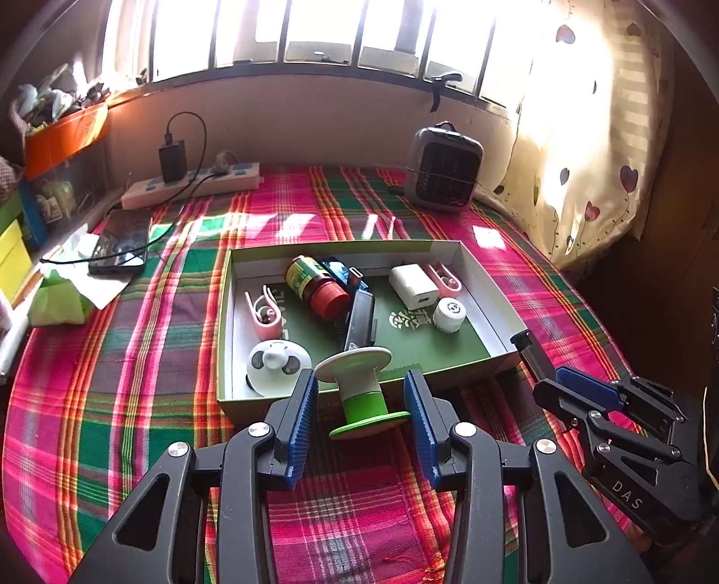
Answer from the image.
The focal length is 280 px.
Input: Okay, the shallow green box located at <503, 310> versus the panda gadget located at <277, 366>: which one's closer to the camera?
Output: The panda gadget
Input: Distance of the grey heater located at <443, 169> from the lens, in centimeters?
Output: 37.1 cm
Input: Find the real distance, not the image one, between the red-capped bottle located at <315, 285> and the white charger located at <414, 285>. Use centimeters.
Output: 8.8 cm
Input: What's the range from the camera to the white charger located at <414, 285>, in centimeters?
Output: 24.3 cm
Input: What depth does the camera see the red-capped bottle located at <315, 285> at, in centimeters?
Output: 21.5 cm
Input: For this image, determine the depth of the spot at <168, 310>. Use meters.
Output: 0.208 m
